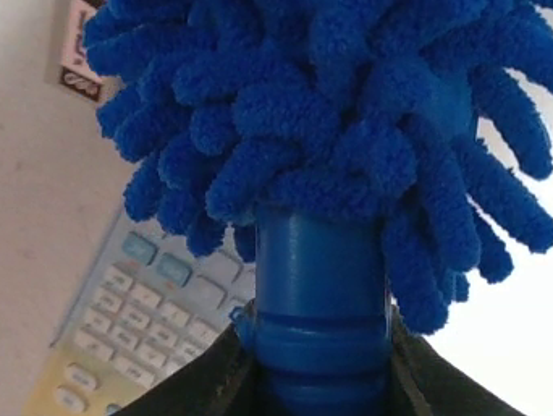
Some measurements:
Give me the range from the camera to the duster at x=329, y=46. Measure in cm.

9.5 centimetres or so.

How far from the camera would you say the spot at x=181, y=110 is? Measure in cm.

The camera is 11.1 centimetres from the spot at x=181, y=110.

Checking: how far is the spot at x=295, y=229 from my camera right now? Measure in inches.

Depth: 4.2 inches.

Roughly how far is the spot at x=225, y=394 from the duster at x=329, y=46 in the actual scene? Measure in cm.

~5.3 centimetres

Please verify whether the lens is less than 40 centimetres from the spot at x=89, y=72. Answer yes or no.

Yes

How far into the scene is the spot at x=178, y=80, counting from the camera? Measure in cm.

Somewhere near 10.3 centimetres.

